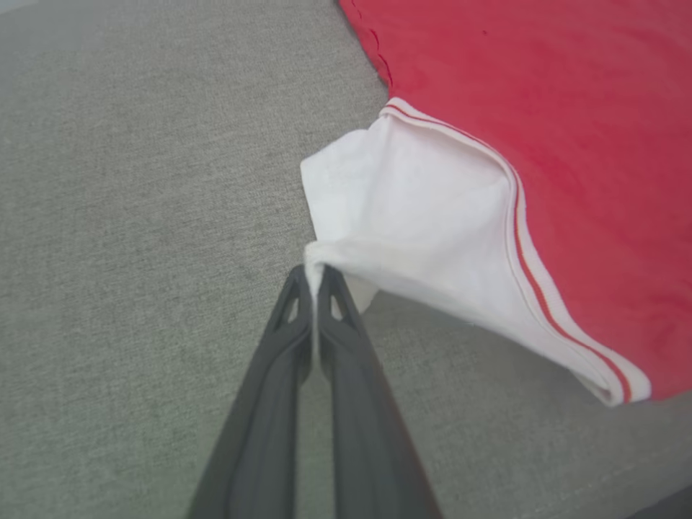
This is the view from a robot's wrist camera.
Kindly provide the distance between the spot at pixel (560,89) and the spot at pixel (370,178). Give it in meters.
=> approx. 0.131 meters
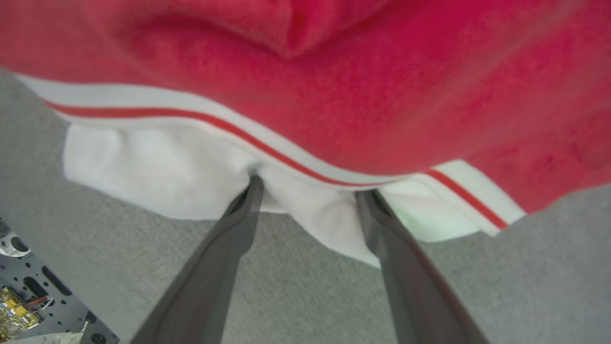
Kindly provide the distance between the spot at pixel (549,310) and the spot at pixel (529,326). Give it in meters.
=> approx. 0.013 meters
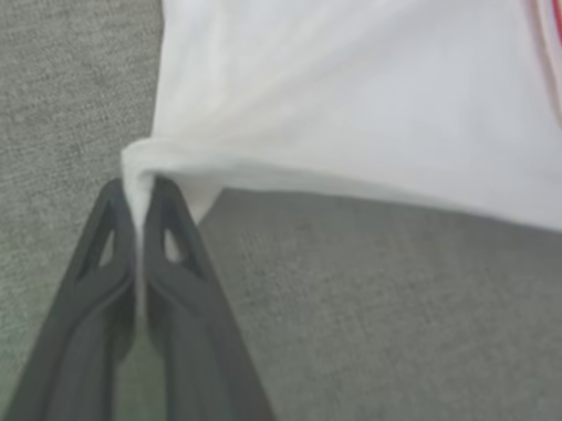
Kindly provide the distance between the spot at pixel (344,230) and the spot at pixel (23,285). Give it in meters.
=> approx. 0.071 meters
